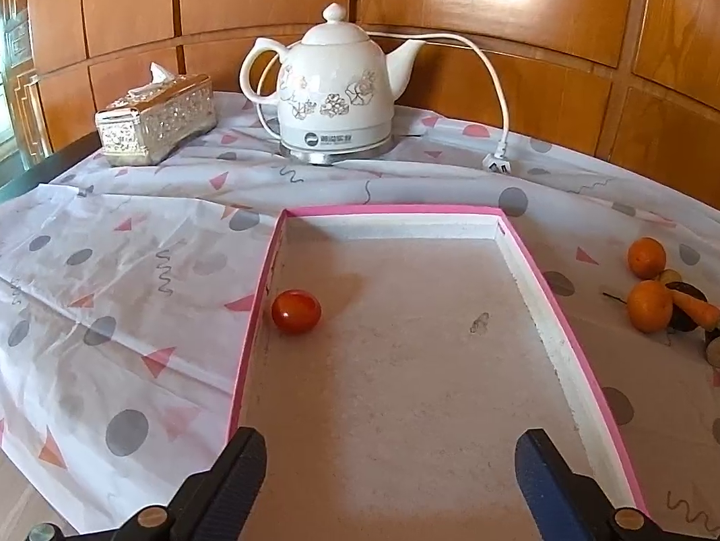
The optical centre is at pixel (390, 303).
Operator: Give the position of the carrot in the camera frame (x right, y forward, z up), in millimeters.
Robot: [254, 264, 5]
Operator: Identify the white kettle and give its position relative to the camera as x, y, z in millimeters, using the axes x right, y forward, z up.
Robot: [-59, 413, 265]
